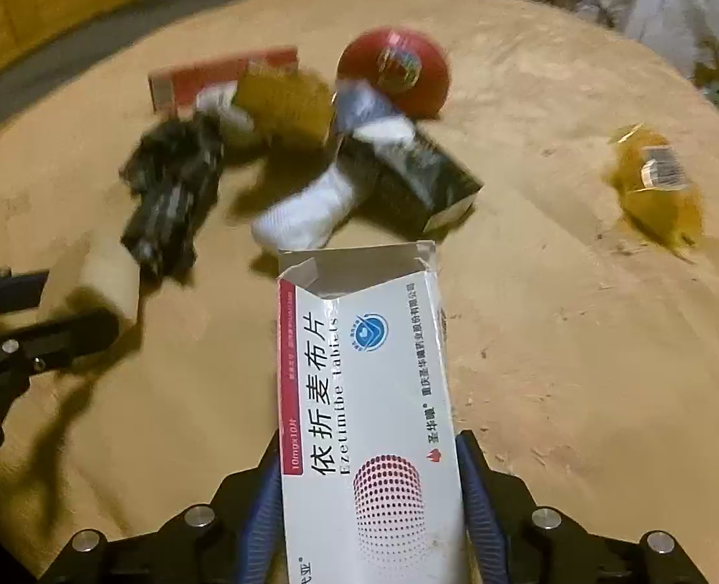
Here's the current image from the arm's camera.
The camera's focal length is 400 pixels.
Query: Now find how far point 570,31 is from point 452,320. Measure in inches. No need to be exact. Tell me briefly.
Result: 35 inches
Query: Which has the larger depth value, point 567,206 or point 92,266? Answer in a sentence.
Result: Point 567,206 is the farther one.
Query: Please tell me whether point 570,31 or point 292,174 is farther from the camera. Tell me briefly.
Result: Point 570,31.
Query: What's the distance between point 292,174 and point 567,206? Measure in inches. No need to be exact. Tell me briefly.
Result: Somewhere around 6 inches.
